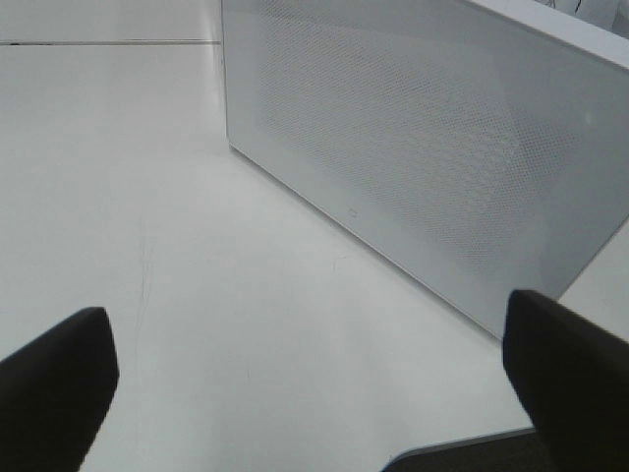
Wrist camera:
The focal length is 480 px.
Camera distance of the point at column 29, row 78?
about 24.0 inches

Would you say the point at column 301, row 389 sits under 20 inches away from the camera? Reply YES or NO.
YES

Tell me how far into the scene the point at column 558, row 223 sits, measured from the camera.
about 12.2 inches

